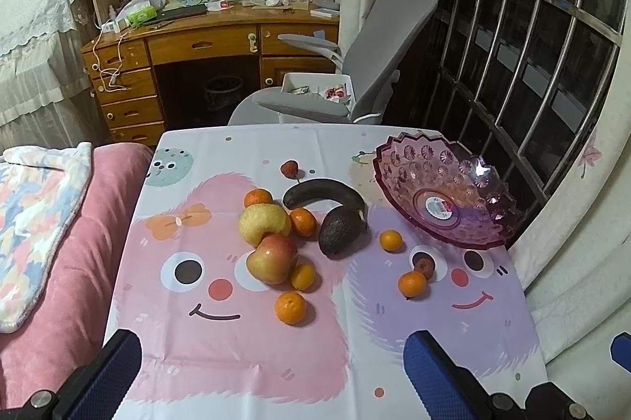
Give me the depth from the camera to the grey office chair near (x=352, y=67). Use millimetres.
908 millimetres, roughly.
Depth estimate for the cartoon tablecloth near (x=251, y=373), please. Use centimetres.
The camera is 36.0 centimetres from the cartoon tablecloth near (x=251, y=373).
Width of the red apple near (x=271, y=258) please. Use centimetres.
The red apple near (x=271, y=258): about 5.2 centimetres.
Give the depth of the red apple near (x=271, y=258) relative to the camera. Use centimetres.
Looks like 38.9 centimetres.
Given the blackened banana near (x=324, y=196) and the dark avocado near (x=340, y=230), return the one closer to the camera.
The nearer one is the dark avocado.
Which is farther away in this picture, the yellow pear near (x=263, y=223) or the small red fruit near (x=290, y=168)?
The farther one is the small red fruit.
